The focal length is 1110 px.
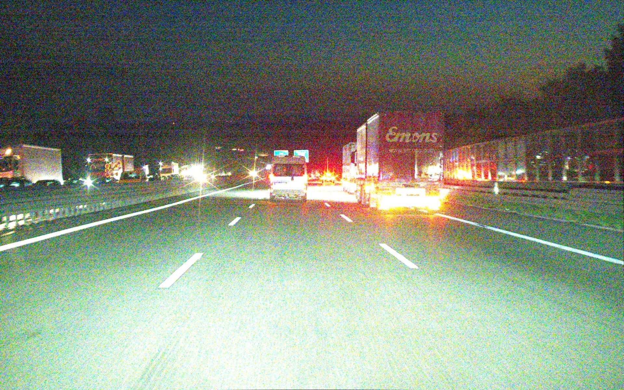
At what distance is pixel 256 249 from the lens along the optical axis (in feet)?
74.5

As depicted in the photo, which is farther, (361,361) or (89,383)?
(361,361)

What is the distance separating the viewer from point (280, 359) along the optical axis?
9240 mm

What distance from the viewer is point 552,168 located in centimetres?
5024

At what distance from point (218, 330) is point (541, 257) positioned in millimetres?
12092

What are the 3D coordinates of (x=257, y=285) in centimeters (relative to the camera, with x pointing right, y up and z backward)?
(-73, -131, -1544)

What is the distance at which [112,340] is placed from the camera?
33.5 ft

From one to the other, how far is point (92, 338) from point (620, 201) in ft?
85.0

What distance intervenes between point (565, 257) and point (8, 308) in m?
12.4

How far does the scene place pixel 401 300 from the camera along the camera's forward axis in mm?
13716

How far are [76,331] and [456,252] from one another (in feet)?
42.7

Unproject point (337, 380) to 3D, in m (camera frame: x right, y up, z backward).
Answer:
(0.21, -1.41, -8.35)

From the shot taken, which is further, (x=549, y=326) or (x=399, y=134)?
(x=399, y=134)

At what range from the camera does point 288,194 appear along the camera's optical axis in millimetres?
58572

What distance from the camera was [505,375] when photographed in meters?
8.66

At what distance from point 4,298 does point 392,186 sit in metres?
30.1

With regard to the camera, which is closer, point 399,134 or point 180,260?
point 180,260

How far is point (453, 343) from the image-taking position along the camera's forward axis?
10.3 meters

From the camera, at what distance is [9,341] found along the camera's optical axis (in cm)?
1012

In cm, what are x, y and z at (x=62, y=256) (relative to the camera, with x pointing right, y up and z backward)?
(-446, -117, -2005)

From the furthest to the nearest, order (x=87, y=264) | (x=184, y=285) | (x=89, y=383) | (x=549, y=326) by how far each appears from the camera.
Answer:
1. (x=87, y=264)
2. (x=184, y=285)
3. (x=549, y=326)
4. (x=89, y=383)

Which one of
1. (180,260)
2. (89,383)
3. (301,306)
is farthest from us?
(180,260)

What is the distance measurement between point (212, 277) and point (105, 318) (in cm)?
484
